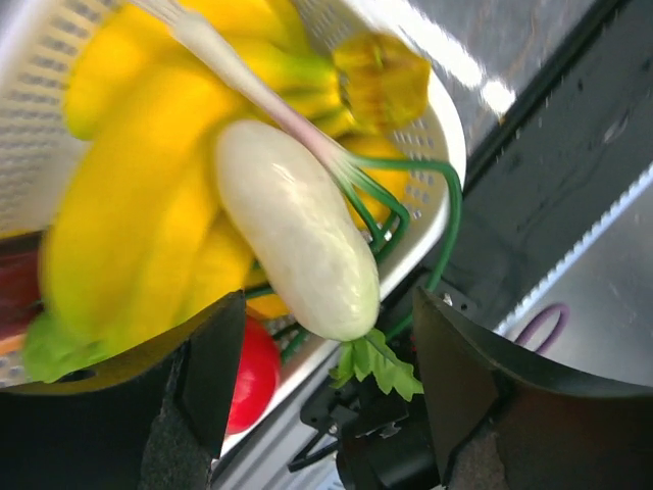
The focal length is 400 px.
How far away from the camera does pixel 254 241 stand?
19.8 centimetres

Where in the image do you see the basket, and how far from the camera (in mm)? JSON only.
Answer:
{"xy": [446, 134], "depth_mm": 222}

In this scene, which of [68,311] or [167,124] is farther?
[167,124]

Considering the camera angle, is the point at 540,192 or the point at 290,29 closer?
the point at 290,29

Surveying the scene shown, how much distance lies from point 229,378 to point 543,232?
12.43 inches

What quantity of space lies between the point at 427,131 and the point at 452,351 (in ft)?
0.541

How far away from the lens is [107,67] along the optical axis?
0.715 feet

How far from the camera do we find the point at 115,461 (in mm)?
64

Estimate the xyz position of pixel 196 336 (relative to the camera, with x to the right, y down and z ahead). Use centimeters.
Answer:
(-3.3, 2.2, 9.8)

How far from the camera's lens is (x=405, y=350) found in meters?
0.352

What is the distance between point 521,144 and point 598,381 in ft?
0.961

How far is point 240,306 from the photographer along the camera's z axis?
140 millimetres

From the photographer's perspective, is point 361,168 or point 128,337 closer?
point 128,337

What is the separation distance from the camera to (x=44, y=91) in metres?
0.221

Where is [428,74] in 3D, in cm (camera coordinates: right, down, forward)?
(4.7, -8.4, 19.4)

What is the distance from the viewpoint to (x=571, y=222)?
34.7 centimetres

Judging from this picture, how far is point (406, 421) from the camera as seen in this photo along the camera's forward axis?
0.840 feet

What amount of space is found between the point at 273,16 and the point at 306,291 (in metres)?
0.149
